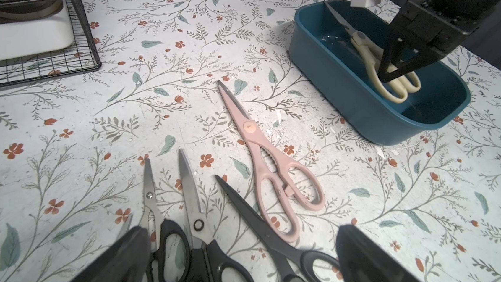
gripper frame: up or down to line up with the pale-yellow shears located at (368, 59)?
up
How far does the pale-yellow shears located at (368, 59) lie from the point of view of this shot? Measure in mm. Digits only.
295
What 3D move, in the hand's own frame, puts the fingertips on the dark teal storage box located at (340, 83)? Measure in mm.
right: 133; up: 12; forward: 195
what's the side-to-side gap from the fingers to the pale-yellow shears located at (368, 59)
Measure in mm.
right: 190
